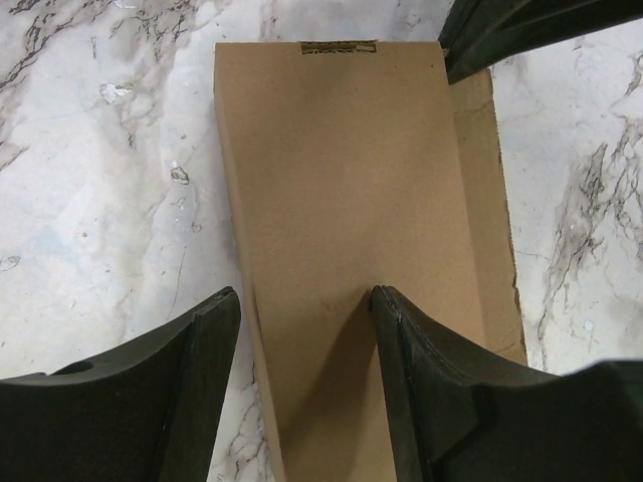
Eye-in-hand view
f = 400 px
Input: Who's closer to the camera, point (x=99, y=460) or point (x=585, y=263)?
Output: Point (x=99, y=460).
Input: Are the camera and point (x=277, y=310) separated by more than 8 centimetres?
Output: Yes.
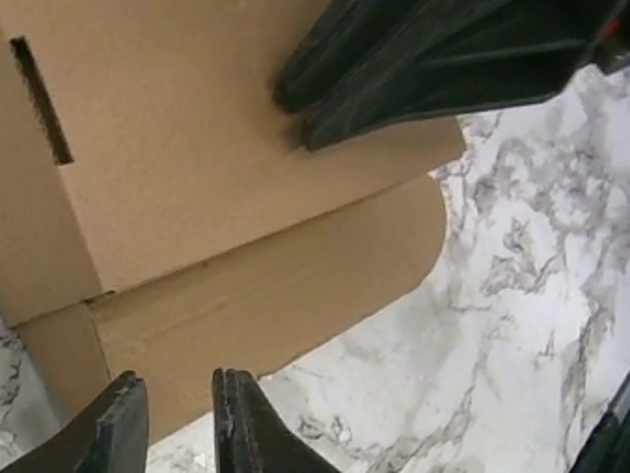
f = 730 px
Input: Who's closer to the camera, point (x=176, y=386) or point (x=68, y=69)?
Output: Point (x=68, y=69).
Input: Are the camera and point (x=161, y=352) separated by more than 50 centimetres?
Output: No.
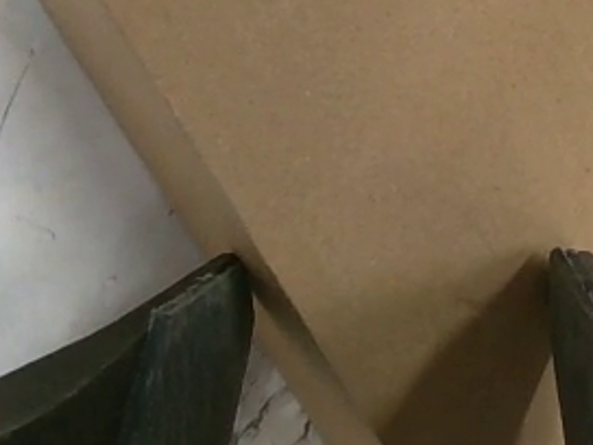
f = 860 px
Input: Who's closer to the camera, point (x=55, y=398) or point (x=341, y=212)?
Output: Point (x=55, y=398).
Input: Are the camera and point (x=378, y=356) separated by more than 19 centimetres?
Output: No.
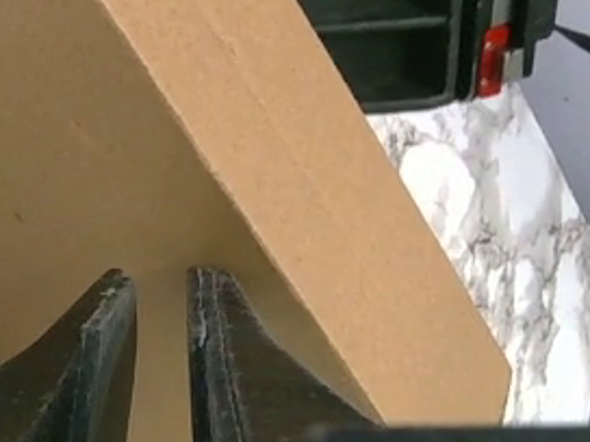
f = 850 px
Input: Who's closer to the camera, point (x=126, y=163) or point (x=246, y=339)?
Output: Point (x=246, y=339).
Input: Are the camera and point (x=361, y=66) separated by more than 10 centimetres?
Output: Yes.
